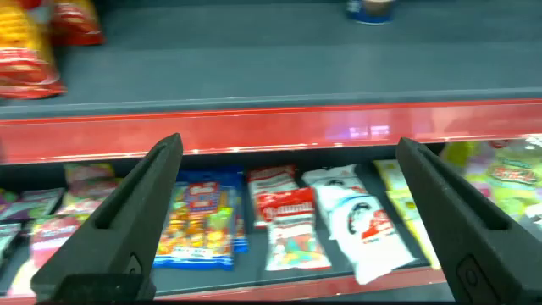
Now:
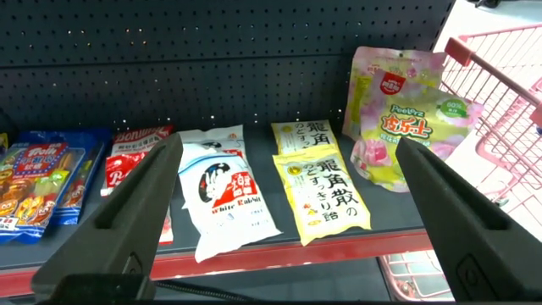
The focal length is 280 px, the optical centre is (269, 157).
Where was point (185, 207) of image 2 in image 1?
[332, 238]
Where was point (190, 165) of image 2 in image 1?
[337, 205]
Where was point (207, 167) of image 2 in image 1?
[352, 206]
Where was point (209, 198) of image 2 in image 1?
[353, 231]
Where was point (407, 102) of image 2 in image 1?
[515, 156]
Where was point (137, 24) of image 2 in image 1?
hidden
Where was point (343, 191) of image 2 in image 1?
hidden
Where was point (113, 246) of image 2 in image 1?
on the gripper
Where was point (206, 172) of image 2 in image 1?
[351, 210]
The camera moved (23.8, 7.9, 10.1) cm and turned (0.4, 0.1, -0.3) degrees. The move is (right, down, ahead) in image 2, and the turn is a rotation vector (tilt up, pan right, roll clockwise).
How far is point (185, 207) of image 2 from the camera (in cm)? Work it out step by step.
Match in image 1: (332, 238)
Lens distortion: small
With the camera's turn undone = (332, 238) rotated by (-0.4, -0.1, 0.3) degrees = (331, 240)
Shift in x = 331 - 185 = 146 px
Pixels from centre = 331 - 269 = 62 px
Depth = (focal length * move right - pixels from centre * move ahead) / shift = (280 * 23.8 - 62 * 10.1) / 146 = (6664 - 626.2) / 146 = 6037.8 / 146 = 41.4 cm
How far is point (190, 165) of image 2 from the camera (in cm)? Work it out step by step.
Match in image 1: (337, 205)
Lens distortion: small
With the camera's turn undone = (337, 205) rotated by (-0.4, -0.1, 0.3) degrees = (336, 207)
Shift in x = 336 - 190 = 146 px
Pixels from centre = 336 - 269 = 67 px
Depth = (focal length * move right - pixels from centre * move ahead) / shift = (280 * 23.8 - 67 * 10.1) / 146 = (6664 - 676.7) / 146 = 5987.3 / 146 = 41.0 cm
